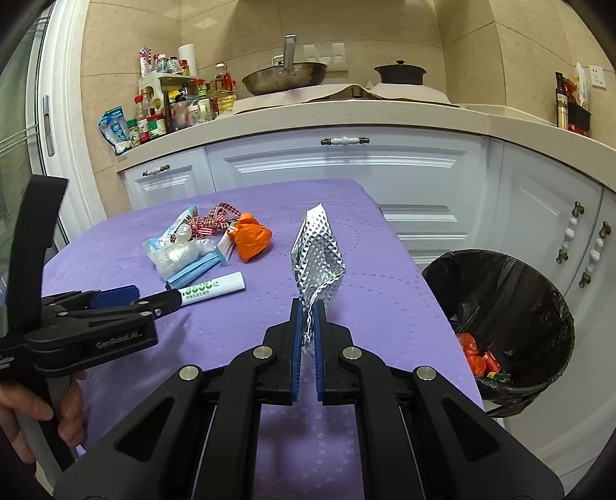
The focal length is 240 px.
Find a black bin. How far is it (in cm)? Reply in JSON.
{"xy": [491, 295], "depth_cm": 33.4}
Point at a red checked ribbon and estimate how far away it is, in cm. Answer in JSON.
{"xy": [216, 221], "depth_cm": 30.8}
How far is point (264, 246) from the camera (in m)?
0.249
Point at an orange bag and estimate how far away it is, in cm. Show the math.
Pixel: (251, 237)
Edge pixels: (237, 250), (259, 224)
Size in the image = √((259 - 237)² + (250 - 224)²) = 34 px
Physical size ≈ 3.7 cm
Distance from the camera = focal length × physical size / size in the image = 240 × 3.7 / 34 = 26.1 cm
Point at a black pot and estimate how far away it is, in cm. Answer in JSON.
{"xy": [403, 73], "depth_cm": 60.7}
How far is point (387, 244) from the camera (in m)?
0.256
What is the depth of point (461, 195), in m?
0.573
